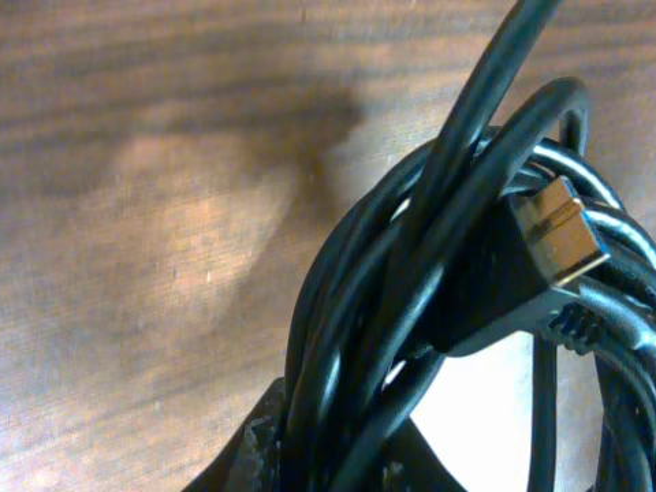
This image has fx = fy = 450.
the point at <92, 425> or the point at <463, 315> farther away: point at <92, 425>
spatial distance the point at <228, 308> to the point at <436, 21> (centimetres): 11.6
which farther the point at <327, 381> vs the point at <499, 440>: point at <499, 440>
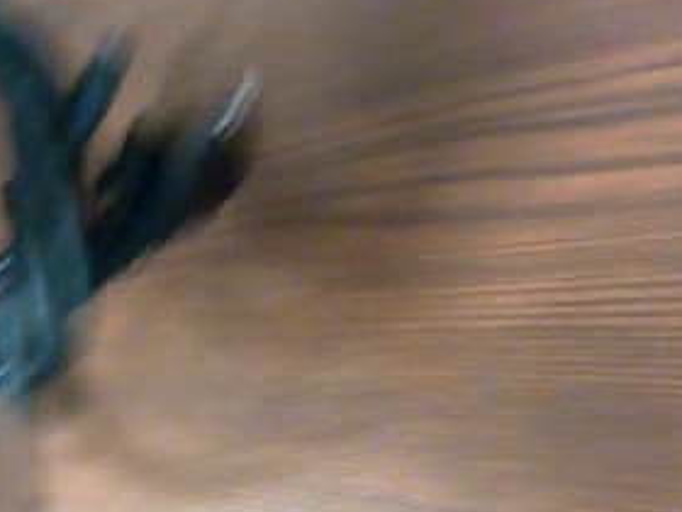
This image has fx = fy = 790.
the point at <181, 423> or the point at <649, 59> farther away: point at <181, 423>
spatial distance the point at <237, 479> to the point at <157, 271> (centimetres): 8.2
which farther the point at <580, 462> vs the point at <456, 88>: point at <456, 88>
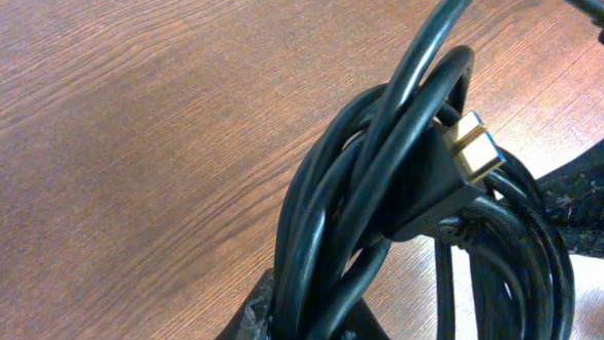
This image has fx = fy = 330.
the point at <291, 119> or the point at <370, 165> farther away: point at <291, 119>
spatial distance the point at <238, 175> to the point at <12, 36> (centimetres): 21.3
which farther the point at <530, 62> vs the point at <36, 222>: point at <530, 62>
